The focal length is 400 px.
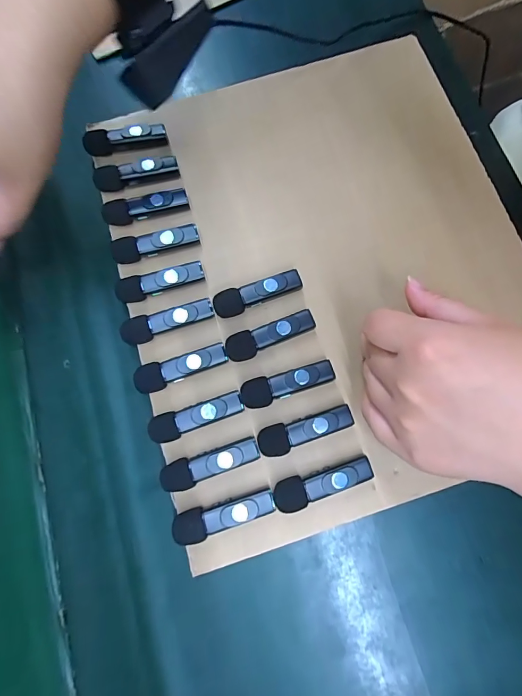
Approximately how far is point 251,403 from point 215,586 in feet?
0.38

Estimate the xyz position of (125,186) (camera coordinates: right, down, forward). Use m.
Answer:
(-0.106, -0.130, 0.307)

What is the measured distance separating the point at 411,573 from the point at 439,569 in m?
0.02

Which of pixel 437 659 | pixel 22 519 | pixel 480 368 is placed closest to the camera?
pixel 480 368

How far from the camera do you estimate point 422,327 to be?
19.2 centimetres

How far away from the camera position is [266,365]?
0.28 meters

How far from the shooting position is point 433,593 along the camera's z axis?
0.861 feet

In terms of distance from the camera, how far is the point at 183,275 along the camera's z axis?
287 millimetres

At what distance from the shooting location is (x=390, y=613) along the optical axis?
26.3 cm

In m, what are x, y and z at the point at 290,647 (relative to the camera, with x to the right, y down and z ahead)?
(0.019, 0.183, 0.265)

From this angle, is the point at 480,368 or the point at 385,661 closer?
the point at 480,368

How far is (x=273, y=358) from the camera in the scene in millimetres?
285

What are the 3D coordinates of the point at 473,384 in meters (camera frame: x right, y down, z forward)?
(0.096, 0.015, 0.176)

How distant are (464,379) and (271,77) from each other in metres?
0.30

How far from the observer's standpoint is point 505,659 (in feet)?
0.84

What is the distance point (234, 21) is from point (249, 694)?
43.1cm

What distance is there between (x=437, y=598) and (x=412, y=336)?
181 millimetres

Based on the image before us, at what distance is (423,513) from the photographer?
26.6 centimetres

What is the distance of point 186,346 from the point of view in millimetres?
296

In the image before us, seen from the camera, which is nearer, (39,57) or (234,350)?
(39,57)

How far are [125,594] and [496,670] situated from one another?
23.1 centimetres

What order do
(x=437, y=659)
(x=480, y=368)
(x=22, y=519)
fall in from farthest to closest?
(x=22, y=519) > (x=437, y=659) > (x=480, y=368)
